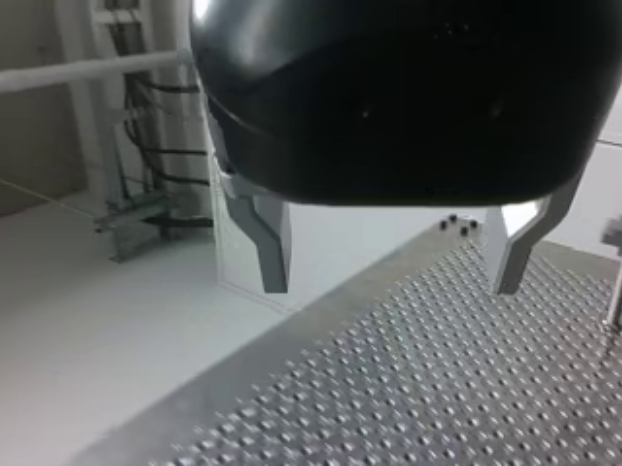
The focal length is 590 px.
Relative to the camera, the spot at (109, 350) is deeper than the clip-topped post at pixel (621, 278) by 1.20 m.
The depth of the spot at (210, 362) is 1.67 m.
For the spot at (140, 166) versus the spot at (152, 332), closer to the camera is the spot at (152, 332).
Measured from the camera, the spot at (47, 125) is 2.71 m away.
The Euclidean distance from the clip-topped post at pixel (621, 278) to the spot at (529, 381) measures 0.14 m.
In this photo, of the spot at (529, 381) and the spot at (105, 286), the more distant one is the spot at (105, 286).
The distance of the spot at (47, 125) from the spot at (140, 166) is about 0.72 m.
